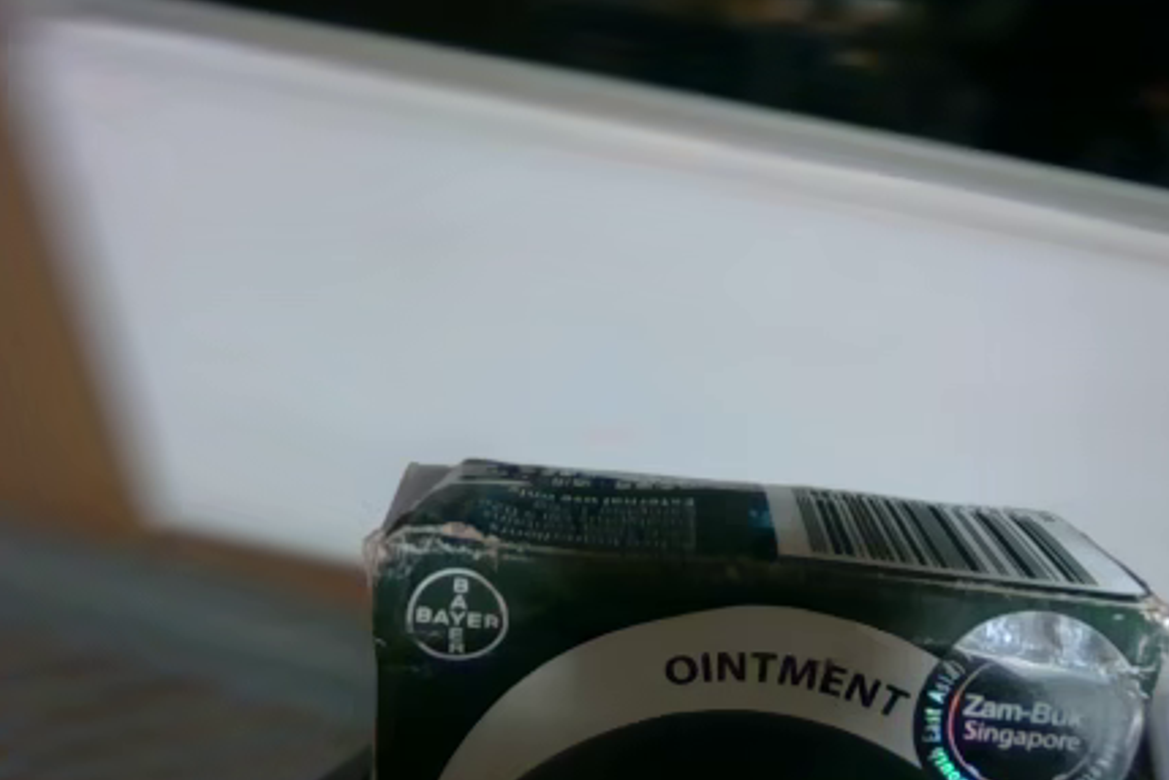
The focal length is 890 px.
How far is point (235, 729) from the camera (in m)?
0.530
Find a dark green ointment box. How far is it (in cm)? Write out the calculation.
Pixel: (762, 702)
Opposite edges: (379, 709), (1143, 709)
Size in the image = 1143 - 379 = 764 px
Actual size ≈ 6.0 cm
Depth = focal length × actual size / size in the image = 890 × 6.0 / 764 = 7.0 cm
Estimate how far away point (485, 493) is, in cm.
7.4
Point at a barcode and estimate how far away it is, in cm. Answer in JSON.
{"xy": [996, 544], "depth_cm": 7.7}
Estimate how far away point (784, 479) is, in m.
0.582
